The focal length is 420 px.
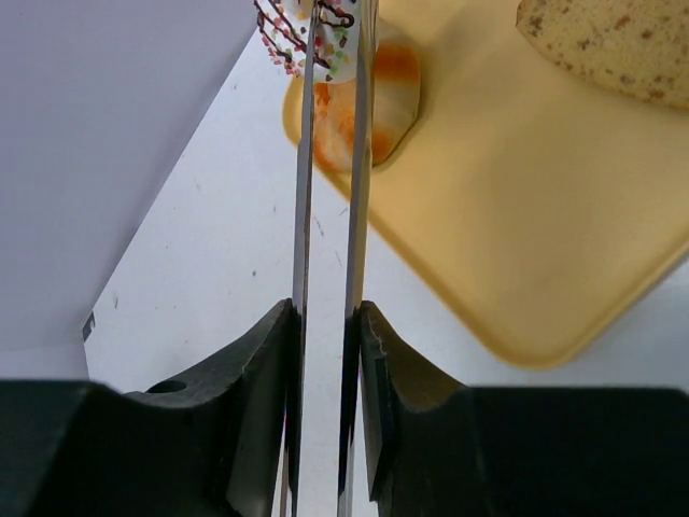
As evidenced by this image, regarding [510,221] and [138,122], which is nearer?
[510,221]

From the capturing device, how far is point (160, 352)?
62.6 centimetres

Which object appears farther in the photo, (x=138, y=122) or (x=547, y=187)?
(x=138, y=122)

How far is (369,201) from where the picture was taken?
31.9 cm

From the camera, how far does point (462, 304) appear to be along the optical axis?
0.870 feet

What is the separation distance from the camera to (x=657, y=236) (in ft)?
0.633

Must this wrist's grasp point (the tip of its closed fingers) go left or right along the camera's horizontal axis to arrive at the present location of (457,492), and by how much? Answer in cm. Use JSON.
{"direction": "right", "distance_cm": 1.8}

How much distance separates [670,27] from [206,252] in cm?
46.7

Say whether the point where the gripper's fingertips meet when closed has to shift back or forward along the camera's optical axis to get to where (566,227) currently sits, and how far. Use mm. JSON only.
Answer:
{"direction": "forward", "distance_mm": 72}

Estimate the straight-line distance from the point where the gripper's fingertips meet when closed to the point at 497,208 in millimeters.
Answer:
147

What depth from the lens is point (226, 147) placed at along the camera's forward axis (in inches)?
18.77

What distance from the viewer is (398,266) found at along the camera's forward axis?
0.305m

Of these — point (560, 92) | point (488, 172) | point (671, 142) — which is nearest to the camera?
point (671, 142)

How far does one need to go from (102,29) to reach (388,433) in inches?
18.26

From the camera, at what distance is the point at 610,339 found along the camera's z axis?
0.209 m

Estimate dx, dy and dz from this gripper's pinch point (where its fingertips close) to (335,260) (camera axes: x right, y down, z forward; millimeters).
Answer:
(-2, -21, 204)

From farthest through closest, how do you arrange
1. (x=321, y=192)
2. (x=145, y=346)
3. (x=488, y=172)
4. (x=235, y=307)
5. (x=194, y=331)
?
(x=145, y=346) → (x=194, y=331) → (x=235, y=307) → (x=321, y=192) → (x=488, y=172)

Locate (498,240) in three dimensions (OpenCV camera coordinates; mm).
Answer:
(91, -14, 248)

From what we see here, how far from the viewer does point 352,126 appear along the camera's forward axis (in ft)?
0.922

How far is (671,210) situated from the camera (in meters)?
0.189

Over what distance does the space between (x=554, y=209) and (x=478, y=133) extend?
0.067 m

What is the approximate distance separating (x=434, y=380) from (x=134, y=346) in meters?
0.742

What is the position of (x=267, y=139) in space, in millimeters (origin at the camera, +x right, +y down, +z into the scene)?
(-77, -125, 420)

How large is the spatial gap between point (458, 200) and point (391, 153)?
0.065 meters

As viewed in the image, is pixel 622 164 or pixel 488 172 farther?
pixel 488 172

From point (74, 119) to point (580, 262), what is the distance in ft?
1.691

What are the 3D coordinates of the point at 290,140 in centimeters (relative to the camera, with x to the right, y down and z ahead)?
(-4.8, -11.0, 37.1)
